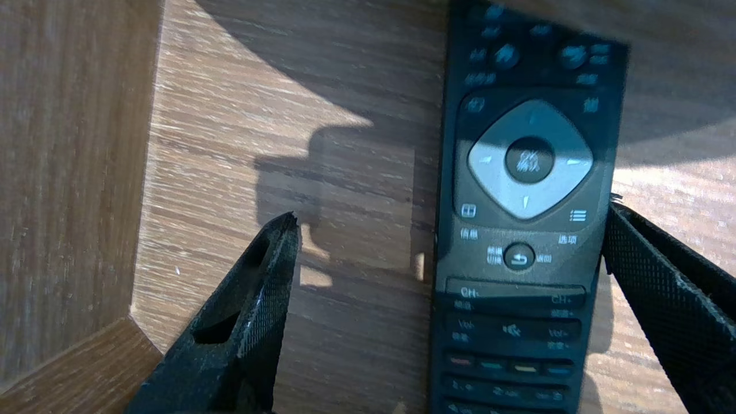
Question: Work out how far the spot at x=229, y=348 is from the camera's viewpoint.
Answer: 6.3 cm

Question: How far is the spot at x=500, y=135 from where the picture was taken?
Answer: 9.2 cm

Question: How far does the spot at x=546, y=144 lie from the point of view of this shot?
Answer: 9.1 cm

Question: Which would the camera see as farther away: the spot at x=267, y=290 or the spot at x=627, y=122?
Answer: The spot at x=627, y=122

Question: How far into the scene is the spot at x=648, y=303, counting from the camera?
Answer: 8.0 cm

